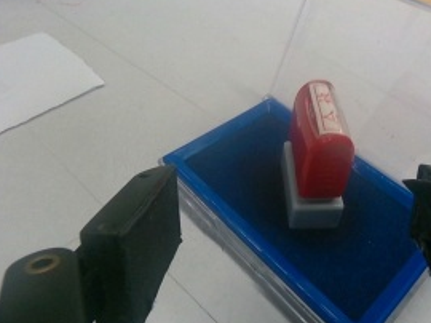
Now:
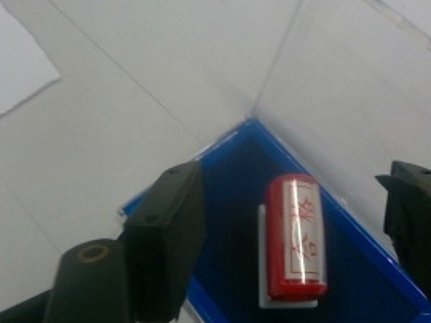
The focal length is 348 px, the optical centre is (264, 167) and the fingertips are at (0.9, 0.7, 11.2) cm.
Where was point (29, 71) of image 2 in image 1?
[78, 80]
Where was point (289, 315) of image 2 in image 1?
[318, 233]
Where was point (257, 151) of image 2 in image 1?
[275, 121]
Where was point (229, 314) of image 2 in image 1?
[262, 232]
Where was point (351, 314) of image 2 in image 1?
[375, 231]
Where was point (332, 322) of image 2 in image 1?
[358, 237]
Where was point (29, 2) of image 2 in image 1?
[79, 39]
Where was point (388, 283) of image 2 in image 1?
[403, 209]
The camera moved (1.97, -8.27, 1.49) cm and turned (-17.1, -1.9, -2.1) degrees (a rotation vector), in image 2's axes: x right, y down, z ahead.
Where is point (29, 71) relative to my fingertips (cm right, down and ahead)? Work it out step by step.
Same point in image 1: (78, 80)
Lens distortion: small
Without the rotation = (78, 80) rotated by (17.1, 1.9, 2.1) degrees = (75, -48)
Parallax in y = -48 − 71 = -119 px
Pixels from centre = -48 − 167 = -215 px
Depth = (focal length × move down − pixels from centre × move ahead) ÷ parallax = (348 × (-8.27) − (-215) × 1.49) ÷ (-119) = (-2877.96 − (-320.35)) ÷ (-119) = -2557.61 ÷ (-119) = 21.5 cm
Right of the camera ≈ -14.7 cm
Down from the camera ≈ -6.0 cm
From the fingertips = (right, down, depth) − fingertips = (-14.7, -6.0, 21.5) − (0.9, 0.7, 11.2) = (-15.6, -6.7, 10.3) cm
Between the fingers? no
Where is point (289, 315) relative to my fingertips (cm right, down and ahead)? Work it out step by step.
Same point in image 1: (318, 233)
Lens distortion: small
Without the rotation = (318, 233) rotated by (17.1, 1.9, 2.1) degrees = (329, 130)
Parallax in y = 130 − 315 = -185 px
Pixels from centre = 130 − 167 = -37 px
Depth = (focal length × move down − pixels from centre × move ahead) ÷ parallax = (348 × (-8.27) − (-37) × 1.49) ÷ (-185) = (-2877.96 − (-55.13)) ÷ (-185) = -2822.83 ÷ (-185) = 15.3 cm
Right of the camera = (x − centre x) × depth ÷ focal length = (289 − 264) × 15.3 ÷ 348 = 1.1 cm
Down from the camera = (y − centre y) × depth ÷ focal length = (315 − 167) × 15.3 ÷ 348 = 6.5 cm
From the fingertips = (right, down, depth) − fingertips = (1.1, 6.5, 15.3) − (0.9, 0.7, 11.2) = (0.2, 5.8, 4.1) cm
Between the fingers? no
